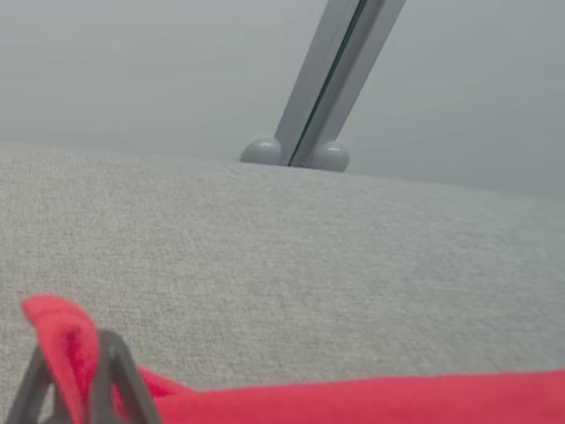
### Depth to point (347, 260), please.
~0.265 m

### Tell me if point (253, 284) is farther away than point (550, 87). True or false?
False

### camera to point (192, 22) distance pls
~0.504 m

### quick q: point (72, 176) farther from cam than point (124, 296)? True or false?
True

